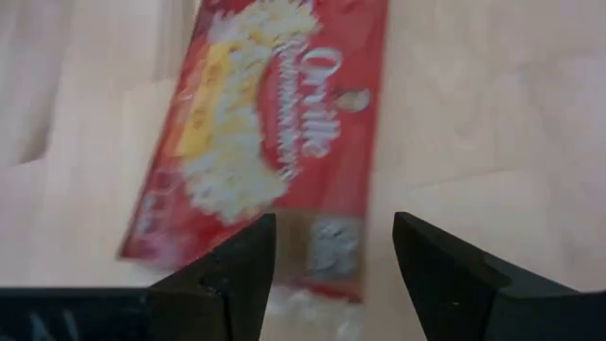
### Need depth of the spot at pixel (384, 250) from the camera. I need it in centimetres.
11.9

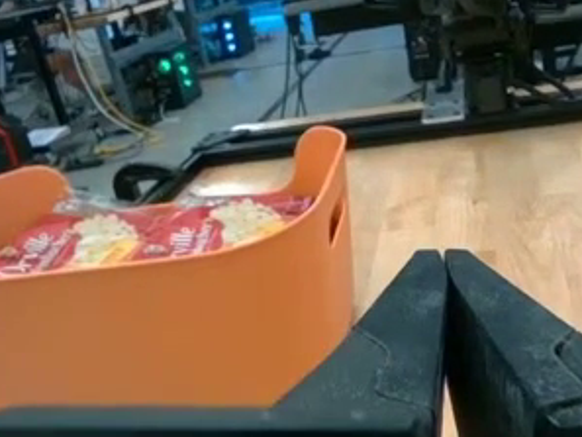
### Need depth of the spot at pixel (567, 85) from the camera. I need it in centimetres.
76.8

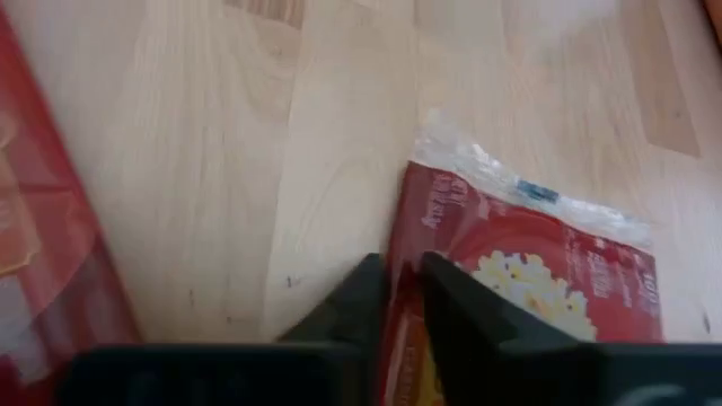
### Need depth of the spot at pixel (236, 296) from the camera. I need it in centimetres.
9.1

